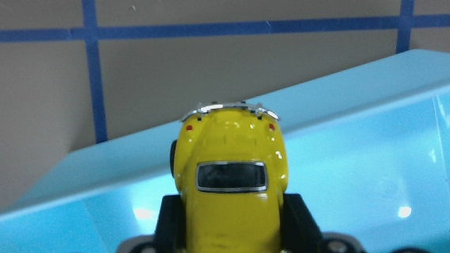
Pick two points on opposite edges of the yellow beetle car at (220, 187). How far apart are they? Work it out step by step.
Real size ≈ 4.5 cm
Edges: (177, 187), (286, 187)
Apparent size = 286 - 177 = 109 px
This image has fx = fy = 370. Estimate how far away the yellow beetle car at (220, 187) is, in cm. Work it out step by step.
Distance = focal length × real size / apparent size = 370 × 4.5 / 109 = 15.3 cm
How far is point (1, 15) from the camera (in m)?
0.285
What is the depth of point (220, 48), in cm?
28.8
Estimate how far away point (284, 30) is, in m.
0.284
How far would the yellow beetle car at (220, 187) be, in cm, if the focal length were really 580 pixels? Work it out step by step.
Distance = focal length × real size / apparent size = 580 × 4.5 / 109 = 23.9 cm
